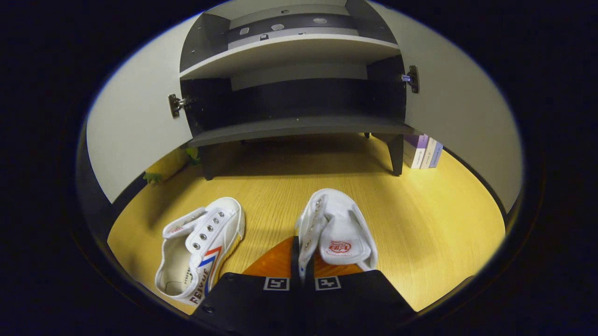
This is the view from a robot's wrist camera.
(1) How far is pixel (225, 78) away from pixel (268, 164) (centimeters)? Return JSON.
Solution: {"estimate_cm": 39.2}
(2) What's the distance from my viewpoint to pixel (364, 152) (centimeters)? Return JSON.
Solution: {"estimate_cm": 40.6}
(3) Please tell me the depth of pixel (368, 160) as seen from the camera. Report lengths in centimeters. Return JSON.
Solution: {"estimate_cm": 36.5}
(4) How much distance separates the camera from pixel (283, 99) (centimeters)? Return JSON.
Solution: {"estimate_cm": 47.4}
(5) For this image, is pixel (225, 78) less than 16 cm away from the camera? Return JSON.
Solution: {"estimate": false}
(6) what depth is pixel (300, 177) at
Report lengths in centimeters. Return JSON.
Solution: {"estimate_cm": 33.6}
